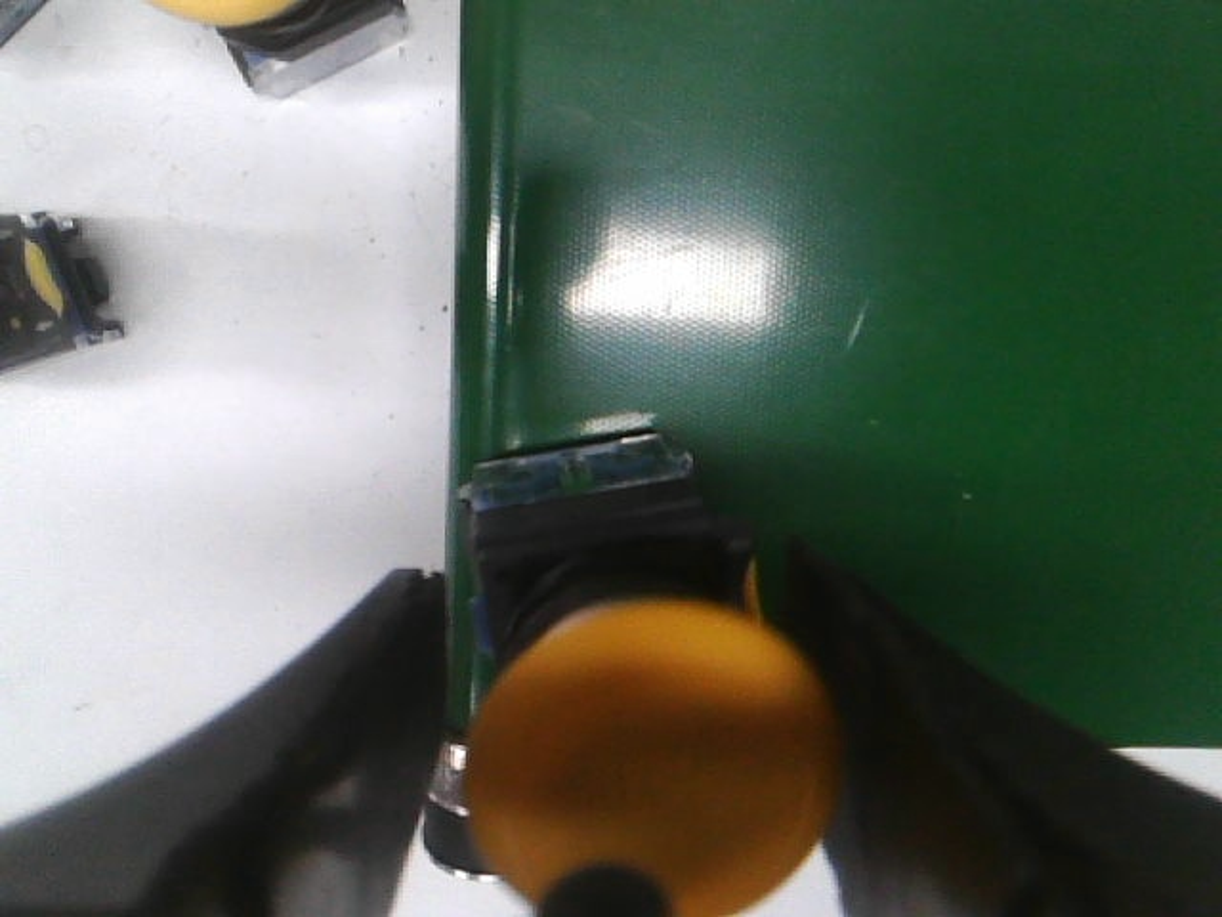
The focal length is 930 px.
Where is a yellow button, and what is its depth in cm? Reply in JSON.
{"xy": [659, 740], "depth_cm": 9.2}
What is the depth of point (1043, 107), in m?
0.16
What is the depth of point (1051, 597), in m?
0.18
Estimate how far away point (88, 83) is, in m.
0.21
